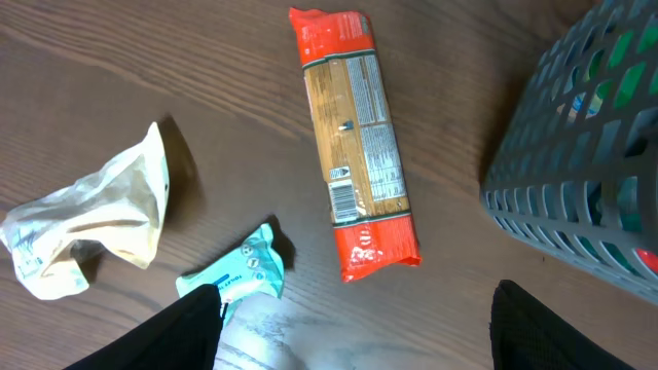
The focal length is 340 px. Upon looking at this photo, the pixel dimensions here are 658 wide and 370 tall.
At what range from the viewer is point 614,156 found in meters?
0.169

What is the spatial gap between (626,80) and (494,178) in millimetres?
177

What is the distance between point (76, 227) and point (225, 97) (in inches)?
8.15

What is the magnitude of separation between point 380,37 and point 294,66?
11.0 centimetres

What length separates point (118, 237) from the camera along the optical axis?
1.081 feet

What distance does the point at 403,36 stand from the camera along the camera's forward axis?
1.318 ft

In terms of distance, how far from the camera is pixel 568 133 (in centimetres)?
22.6

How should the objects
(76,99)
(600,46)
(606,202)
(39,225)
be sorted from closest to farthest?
(606,202)
(600,46)
(39,225)
(76,99)

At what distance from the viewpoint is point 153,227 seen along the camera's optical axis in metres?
0.337

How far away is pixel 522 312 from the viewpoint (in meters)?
0.081

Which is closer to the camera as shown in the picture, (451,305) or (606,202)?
(606,202)

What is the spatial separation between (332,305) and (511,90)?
0.333 meters

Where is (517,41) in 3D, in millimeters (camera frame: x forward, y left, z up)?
(403, -228, 176)

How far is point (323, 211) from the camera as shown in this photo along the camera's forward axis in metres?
0.389

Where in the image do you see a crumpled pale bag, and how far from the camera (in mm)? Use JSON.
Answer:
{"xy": [88, 222], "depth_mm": 334}

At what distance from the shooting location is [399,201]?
1.181 ft

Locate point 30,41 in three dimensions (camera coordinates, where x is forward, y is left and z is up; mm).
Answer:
(396, 360, 172)

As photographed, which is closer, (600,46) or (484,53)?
(600,46)
